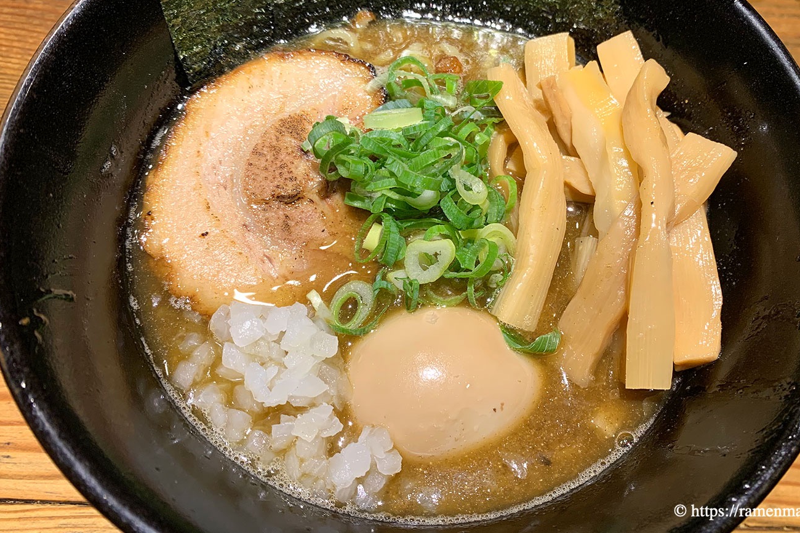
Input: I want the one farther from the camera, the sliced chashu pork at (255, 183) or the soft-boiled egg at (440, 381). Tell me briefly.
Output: The sliced chashu pork.
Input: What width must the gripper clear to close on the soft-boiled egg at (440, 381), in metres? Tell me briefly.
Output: I'd put it at 0.047 m.
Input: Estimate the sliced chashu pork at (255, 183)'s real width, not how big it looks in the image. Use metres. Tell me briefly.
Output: Looks like 0.078 m.
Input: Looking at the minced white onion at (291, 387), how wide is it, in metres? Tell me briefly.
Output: I'd put it at 0.035 m.
